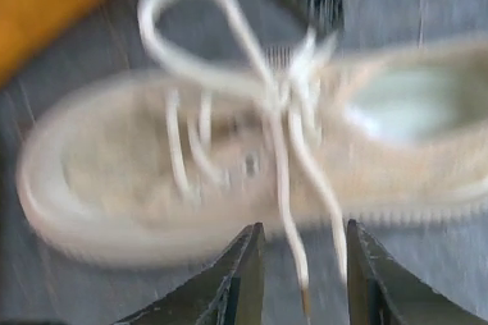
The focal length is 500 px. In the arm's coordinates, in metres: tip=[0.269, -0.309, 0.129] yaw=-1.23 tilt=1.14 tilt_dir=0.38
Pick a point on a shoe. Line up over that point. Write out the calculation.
Shoe: pixel (147, 165)
Where the gripper would land: (329, 265)
Error right in the picture ≈ -0.088 m
Error up in the picture ≈ 0.048 m
Picture right, in the arm's axes = (cos(yaw), sin(yaw)) = (cos(-1.23), sin(-1.23)) = (0.334, -0.942)
Picture up, in the arm's axes = (-sin(yaw), cos(yaw)) = (0.942, 0.334)
Move = error right × picture right + error up × picture up = -0.088 × (0.334, -0.942) + 0.048 × (0.942, 0.334) = (0.016, 0.099) m
Goal = tip + move = (0.269, -0.309) + (0.016, 0.099) = (0.285, -0.210) m
Distance to move = √(0.016² + 0.099²) = 0.100 m
Lined up before the move (within 0.02 m)? 0.100 ≥ 0.02, so no
